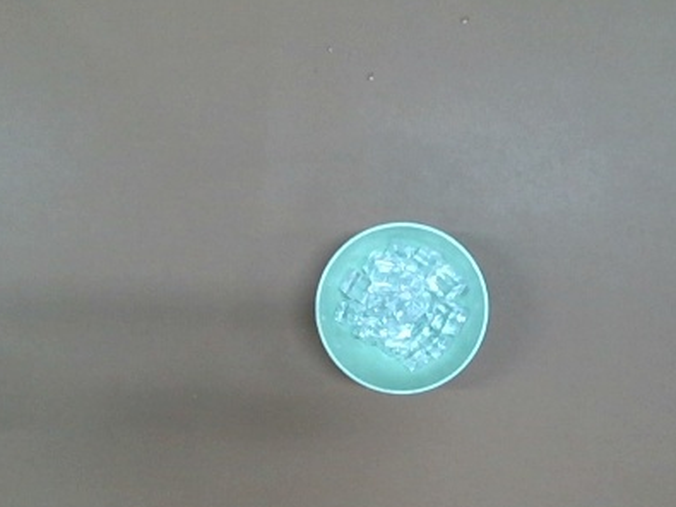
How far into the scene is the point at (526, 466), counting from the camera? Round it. 56cm.
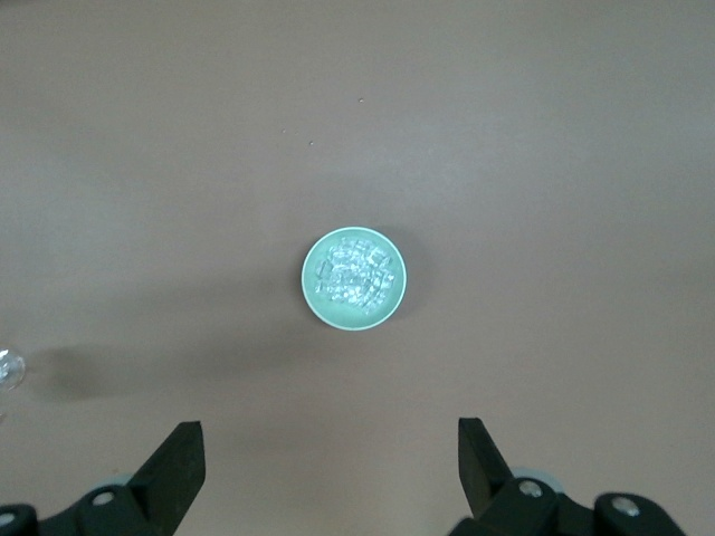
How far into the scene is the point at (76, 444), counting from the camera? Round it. 64cm.
